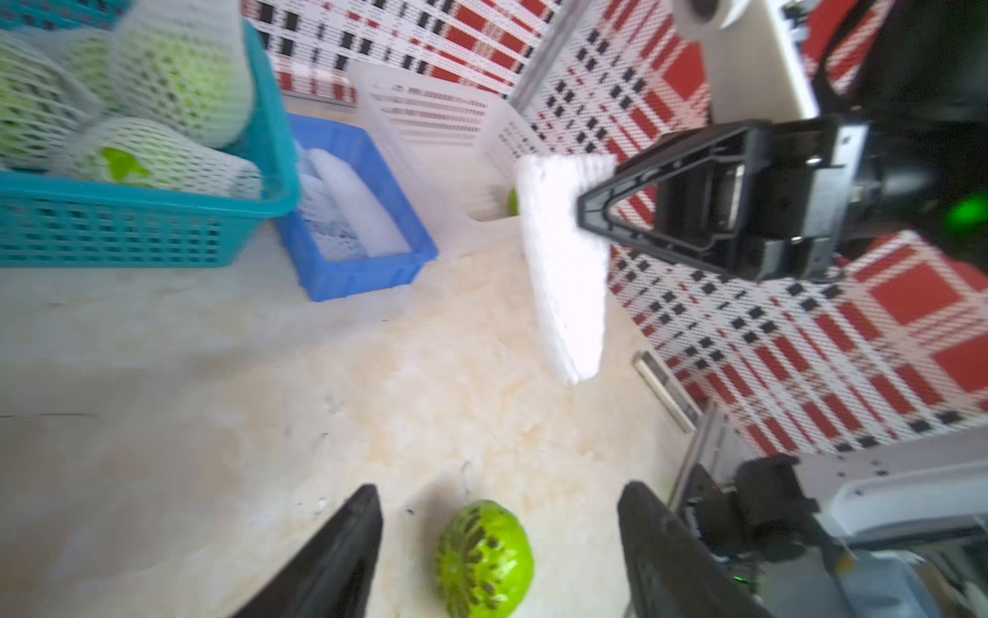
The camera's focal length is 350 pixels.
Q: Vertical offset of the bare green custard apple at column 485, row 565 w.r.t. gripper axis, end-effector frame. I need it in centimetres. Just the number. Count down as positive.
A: +16.2
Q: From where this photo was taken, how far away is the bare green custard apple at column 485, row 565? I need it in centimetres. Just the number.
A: 23.2
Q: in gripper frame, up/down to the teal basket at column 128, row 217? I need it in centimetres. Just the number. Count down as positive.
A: -3.5
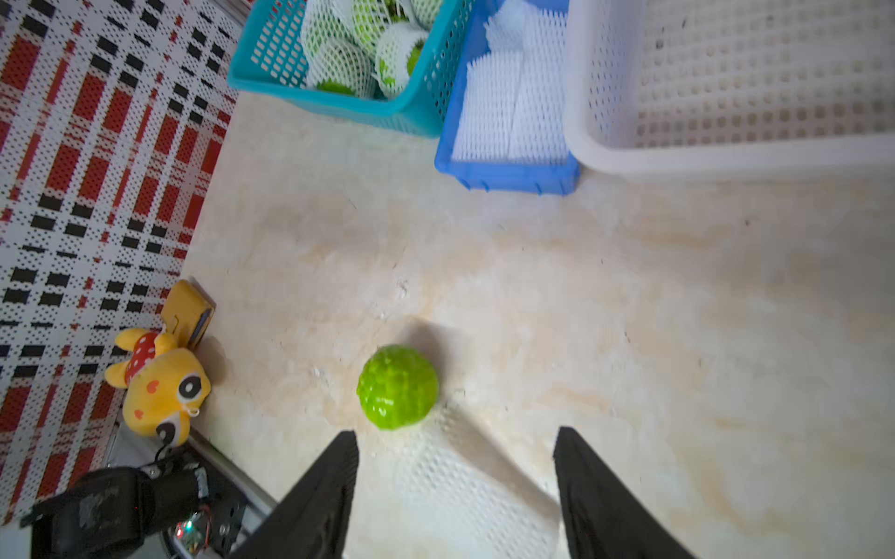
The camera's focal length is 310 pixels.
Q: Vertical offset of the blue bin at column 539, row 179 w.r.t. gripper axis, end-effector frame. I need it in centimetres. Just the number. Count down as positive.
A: -3.7
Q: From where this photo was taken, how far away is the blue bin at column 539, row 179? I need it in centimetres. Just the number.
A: 26.6
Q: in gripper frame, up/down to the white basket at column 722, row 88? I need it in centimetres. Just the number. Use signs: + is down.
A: -10.2
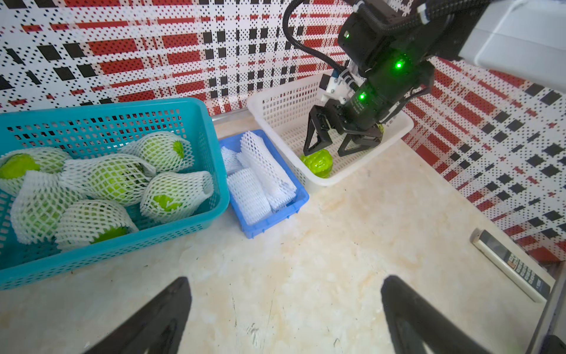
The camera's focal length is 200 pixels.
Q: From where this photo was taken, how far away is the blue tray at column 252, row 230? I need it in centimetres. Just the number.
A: 32.5
